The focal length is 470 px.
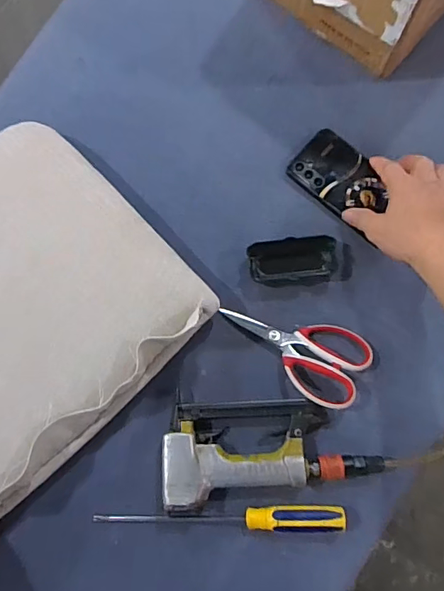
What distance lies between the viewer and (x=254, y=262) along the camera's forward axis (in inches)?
23.61

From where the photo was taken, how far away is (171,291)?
0.55 m

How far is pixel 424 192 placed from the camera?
520 millimetres

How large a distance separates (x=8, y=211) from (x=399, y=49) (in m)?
0.52

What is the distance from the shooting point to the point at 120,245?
1.859 feet

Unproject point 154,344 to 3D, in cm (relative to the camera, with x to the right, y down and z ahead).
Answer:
(-8.0, 5.8, 54.9)

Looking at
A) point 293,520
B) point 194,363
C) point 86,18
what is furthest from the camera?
point 86,18

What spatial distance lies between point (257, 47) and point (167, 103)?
0.487ft

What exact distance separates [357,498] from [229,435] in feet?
0.56

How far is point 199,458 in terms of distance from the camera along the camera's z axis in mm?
540

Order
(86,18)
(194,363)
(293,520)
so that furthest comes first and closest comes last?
(86,18) > (194,363) > (293,520)

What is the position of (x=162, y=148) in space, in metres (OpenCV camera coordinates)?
(-0.085, -0.208, 0.673)

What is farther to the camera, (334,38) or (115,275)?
(334,38)

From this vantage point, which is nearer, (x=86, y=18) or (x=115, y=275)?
(x=115, y=275)

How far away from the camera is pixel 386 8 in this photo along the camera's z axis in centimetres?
55.7

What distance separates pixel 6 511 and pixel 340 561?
0.40 metres

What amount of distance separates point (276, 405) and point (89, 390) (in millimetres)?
225

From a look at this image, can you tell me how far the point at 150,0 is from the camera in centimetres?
70.8

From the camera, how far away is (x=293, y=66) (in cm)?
67.2

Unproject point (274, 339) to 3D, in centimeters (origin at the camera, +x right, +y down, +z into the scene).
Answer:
(6.6, 5.5, 58.5)

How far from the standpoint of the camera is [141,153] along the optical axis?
672mm

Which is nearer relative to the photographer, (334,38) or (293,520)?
(293,520)

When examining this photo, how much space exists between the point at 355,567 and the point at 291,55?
0.67 metres
